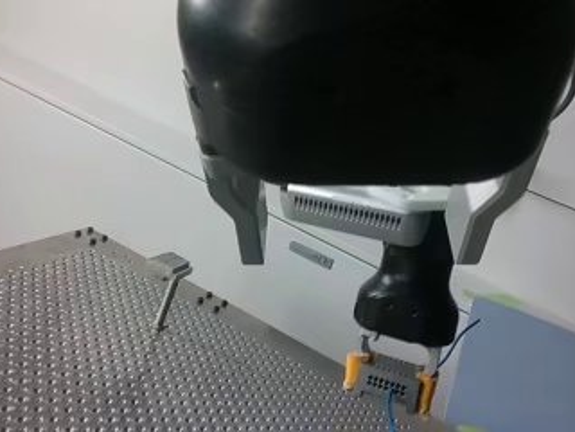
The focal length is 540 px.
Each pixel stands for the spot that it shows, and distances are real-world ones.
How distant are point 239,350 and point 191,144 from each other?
0.886m

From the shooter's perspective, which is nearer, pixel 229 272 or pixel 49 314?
pixel 49 314

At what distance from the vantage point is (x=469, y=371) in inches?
39.51

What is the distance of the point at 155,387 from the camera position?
650mm

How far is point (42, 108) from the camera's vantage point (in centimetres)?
153.0

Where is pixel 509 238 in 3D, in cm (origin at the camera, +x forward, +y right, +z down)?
(137.6, 57.0, 5.8)

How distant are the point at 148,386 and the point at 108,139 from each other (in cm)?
96.7

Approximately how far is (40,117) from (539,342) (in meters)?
1.378

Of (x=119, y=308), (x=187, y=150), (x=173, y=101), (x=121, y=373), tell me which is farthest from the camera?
(x=173, y=101)

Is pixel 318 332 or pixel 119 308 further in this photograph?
pixel 318 332

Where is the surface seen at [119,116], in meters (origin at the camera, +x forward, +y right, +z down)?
(1.585, -0.473, -0.281)

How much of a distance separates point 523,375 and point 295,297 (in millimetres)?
560

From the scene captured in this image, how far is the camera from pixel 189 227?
1.439 m

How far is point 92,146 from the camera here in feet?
4.913

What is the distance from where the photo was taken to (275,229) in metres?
1.348

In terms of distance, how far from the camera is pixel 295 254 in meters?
1.341

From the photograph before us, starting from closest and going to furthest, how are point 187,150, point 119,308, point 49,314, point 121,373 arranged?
point 121,373, point 49,314, point 119,308, point 187,150

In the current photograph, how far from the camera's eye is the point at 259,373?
2.478ft

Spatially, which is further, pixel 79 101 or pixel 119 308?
pixel 79 101

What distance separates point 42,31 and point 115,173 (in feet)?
2.021

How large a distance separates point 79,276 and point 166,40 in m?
0.996

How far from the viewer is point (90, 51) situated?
67.37 inches

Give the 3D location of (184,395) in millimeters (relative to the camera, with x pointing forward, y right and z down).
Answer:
(655, -123, 214)
